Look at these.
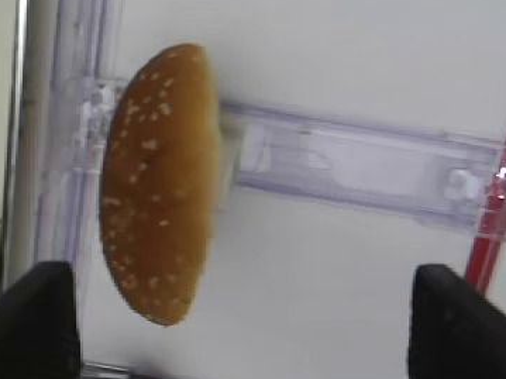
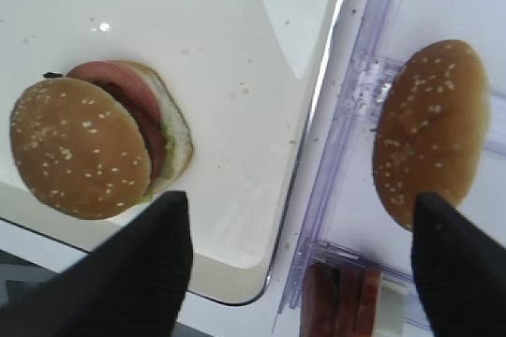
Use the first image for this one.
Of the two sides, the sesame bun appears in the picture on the left.
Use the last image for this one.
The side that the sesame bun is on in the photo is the right.
